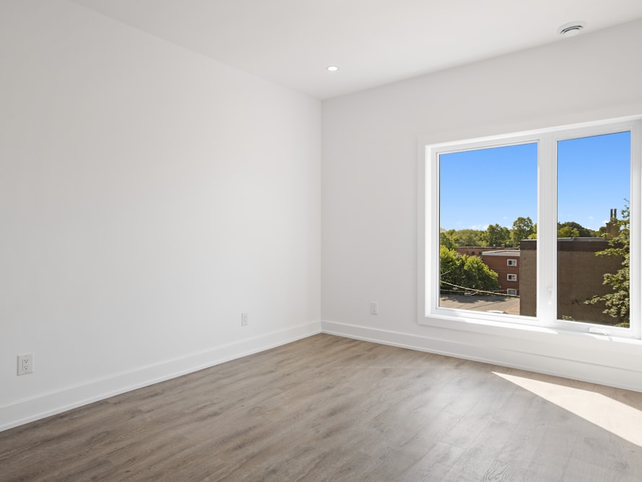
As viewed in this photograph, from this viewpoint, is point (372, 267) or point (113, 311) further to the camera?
point (372, 267)

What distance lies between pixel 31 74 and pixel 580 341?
13.9 feet

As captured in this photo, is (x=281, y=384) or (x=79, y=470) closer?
(x=79, y=470)

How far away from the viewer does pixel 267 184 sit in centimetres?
429

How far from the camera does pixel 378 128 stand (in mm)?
4415

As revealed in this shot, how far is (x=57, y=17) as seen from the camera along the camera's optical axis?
2.78 metres

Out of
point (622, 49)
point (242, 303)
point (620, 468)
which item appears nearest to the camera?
point (620, 468)

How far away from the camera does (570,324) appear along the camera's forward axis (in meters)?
3.41

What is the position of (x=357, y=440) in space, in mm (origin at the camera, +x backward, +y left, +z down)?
(-2353, -203, 1110)

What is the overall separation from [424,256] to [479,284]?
0.58m

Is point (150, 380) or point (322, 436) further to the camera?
point (150, 380)

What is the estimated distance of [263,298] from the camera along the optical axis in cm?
423

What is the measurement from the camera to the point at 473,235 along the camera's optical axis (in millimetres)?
4009

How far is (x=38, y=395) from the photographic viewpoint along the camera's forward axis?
2.69m

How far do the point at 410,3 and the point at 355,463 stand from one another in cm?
282

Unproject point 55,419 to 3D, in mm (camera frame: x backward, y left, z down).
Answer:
(-2668, 1640, 1106)

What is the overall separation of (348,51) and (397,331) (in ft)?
8.75

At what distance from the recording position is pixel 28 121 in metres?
2.66

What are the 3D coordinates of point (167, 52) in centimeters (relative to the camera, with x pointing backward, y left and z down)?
(-341, 122, -150)

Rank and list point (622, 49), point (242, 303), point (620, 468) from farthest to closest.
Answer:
point (242, 303), point (622, 49), point (620, 468)

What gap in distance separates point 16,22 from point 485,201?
3.76 m

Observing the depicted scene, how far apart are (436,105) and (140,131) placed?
2619mm

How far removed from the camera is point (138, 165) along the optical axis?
10.6ft
